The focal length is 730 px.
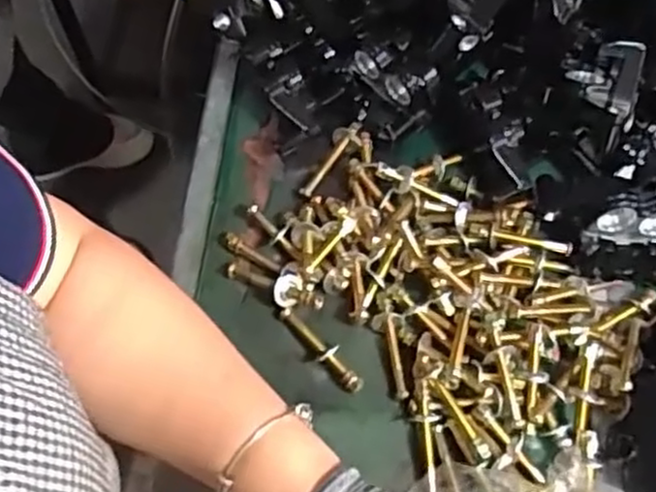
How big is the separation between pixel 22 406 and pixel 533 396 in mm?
316

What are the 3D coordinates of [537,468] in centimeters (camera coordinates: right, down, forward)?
(12.9, 13.7, 44.4)

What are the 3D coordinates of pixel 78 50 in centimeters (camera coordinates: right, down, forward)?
(-42.7, -33.5, 125.0)

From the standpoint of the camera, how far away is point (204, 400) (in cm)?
34.9

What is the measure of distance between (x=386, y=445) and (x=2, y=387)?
267 millimetres

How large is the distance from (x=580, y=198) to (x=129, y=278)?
1.009 ft

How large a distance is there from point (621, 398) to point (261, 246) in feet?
0.844

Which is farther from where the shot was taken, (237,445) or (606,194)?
(606,194)

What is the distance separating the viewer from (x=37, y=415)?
0.256m

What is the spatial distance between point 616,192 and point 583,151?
0.180 ft

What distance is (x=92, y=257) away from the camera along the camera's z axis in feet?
1.274

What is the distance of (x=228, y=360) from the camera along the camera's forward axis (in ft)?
1.231

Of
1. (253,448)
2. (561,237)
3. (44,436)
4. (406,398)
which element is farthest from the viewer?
(561,237)

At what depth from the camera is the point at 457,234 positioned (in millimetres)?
503

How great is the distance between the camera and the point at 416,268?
0.478 m

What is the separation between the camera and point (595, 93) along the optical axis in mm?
514

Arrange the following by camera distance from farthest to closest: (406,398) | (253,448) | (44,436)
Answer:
(406,398), (253,448), (44,436)

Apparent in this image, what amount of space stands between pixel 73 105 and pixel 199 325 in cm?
109.9

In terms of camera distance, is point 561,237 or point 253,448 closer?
point 253,448

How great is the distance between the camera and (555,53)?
0.547 m

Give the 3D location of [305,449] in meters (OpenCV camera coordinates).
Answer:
(-0.011, 0.097, 0.345)

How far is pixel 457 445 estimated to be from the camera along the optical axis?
44.8 cm

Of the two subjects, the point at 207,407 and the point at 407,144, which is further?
the point at 407,144
